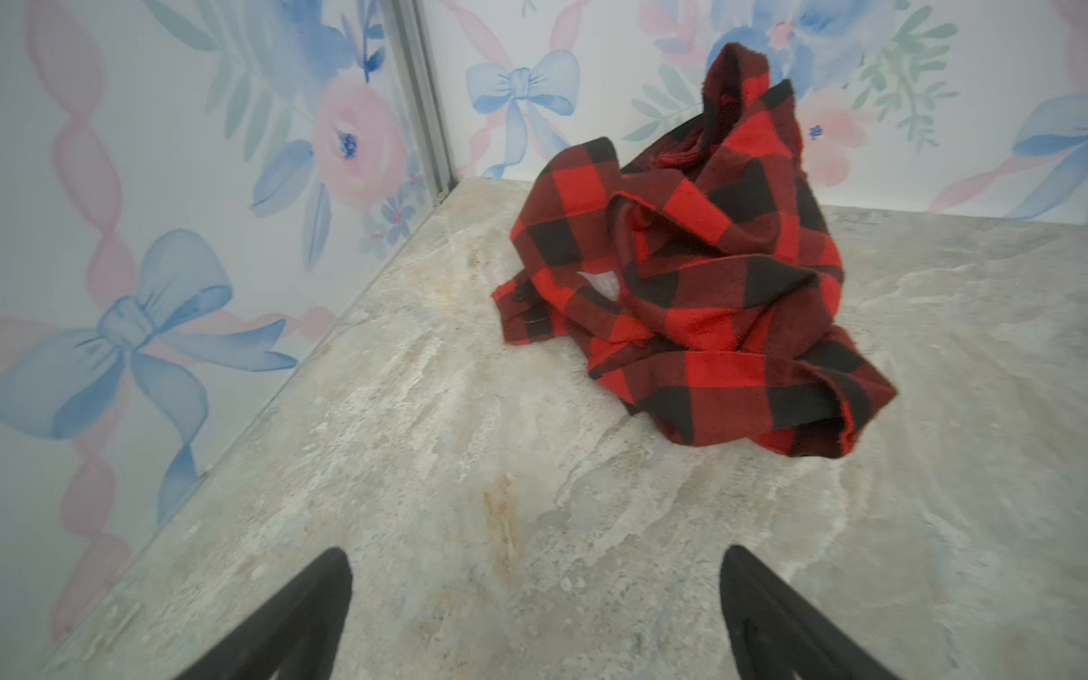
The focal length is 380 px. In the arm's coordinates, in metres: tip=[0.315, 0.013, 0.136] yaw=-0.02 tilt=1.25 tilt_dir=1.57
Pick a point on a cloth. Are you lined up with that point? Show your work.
Cloth: pixel (695, 282)
Where the gripper would land if it went straight down: (548, 655)
Error right in the picture ≈ 0.097 m
Error up in the picture ≈ 0.155 m
Picture right, in the arm's axes = (cos(yaw), sin(yaw)) = (cos(-0.02), sin(-0.02)) = (1.000, -0.020)
Picture up, in the arm's axes = (-sin(yaw), cos(yaw)) = (0.020, 1.000)
Move = error right · picture right + error up · picture up = 0.097 · (1.000, -0.020) + 0.155 · (0.020, 1.000) = (0.100, 0.153) m
New position = tip + move = (0.315, 0.013) + (0.100, 0.153) = (0.415, 0.166) m
Distance to move = √(0.100² + 0.153²) = 0.183 m
Lined up (within 0.02 m)? 0.183 ≥ 0.02, so no
